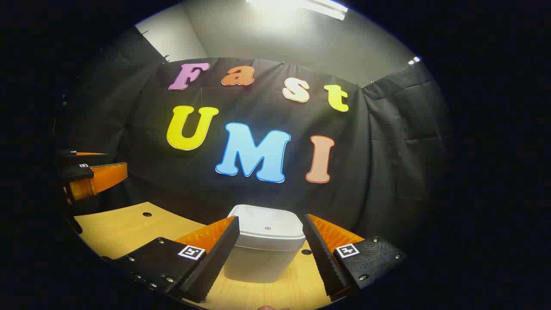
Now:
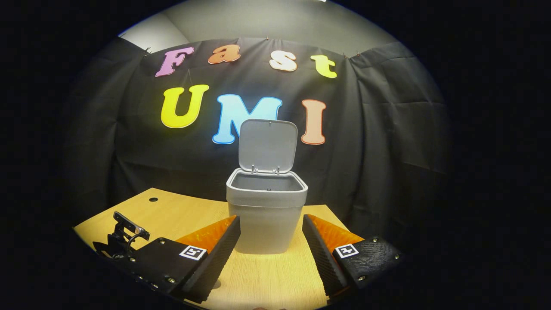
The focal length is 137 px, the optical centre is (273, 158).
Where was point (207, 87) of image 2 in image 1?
[217, 111]
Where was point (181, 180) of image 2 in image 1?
[178, 201]
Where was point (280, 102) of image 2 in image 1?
[288, 137]
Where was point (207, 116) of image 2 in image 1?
[213, 144]
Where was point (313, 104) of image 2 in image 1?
[322, 141]
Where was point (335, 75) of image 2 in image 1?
[346, 108]
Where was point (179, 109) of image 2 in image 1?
[186, 130]
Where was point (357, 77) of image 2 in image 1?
[369, 110]
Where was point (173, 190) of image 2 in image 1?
[169, 209]
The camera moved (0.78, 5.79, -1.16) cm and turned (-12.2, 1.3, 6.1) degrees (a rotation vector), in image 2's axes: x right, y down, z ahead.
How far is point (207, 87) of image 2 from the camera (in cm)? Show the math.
Match in image 1: (217, 111)
Lens distortion: too large to triangulate
Depth by eye ~ 60.1 cm
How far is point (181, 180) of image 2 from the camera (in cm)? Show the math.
Match in image 1: (178, 201)
Lens distortion: too large to triangulate
Depth by eye ~ 63.2 cm
